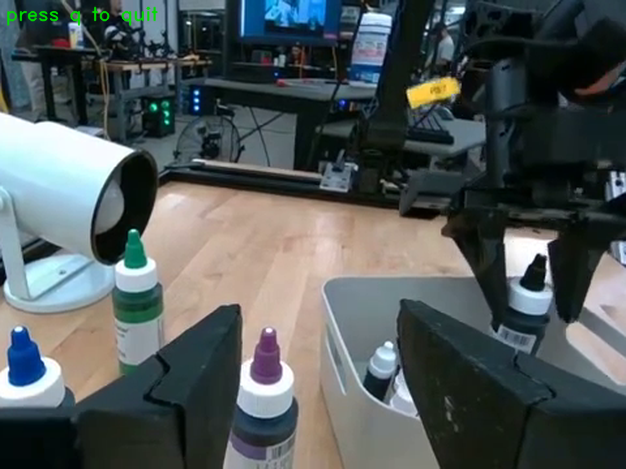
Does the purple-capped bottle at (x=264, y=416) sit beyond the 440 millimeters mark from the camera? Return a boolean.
False
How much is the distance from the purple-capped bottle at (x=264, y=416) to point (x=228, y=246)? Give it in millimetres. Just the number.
371
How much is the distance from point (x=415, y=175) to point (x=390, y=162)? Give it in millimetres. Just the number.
450
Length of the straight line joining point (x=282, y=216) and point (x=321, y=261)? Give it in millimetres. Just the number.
156
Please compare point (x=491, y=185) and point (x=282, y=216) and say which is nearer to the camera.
point (x=491, y=185)
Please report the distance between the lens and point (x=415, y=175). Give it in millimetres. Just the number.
309
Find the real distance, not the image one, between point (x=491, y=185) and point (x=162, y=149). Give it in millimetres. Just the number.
3292
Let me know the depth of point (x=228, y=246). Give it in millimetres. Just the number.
541
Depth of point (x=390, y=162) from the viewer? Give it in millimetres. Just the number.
748
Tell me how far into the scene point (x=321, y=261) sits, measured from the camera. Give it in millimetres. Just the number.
529
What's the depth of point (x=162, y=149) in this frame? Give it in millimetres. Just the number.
3258
